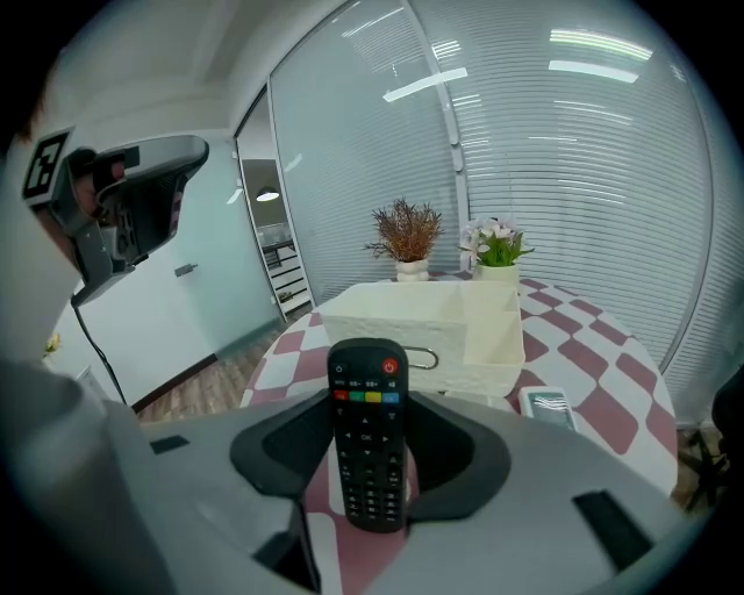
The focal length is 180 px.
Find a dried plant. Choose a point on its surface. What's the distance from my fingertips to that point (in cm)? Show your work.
Where the fingertips would meet: at (361, 385), depth: about 10.7 cm
Dried plant: at (409, 230), depth: about 46.7 cm
Forward = object depth - fingertip depth = 46.7 - 10.7 = 36.0 cm
Right of the fingertips: about 11.2 cm
Down from the fingertips: about -25.5 cm
Total distance = sqrt(forward^2 + right^2 + down^2) = sqrt(36.0^2 + 11.2^2 + (-25.5)^2) = 45.5 cm
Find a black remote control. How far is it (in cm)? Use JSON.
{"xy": [367, 371], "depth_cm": 9.1}
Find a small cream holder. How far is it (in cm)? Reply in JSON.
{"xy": [458, 331], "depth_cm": 15.1}
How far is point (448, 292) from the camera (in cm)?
24.6
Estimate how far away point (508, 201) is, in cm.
44.1
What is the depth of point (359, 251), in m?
0.89
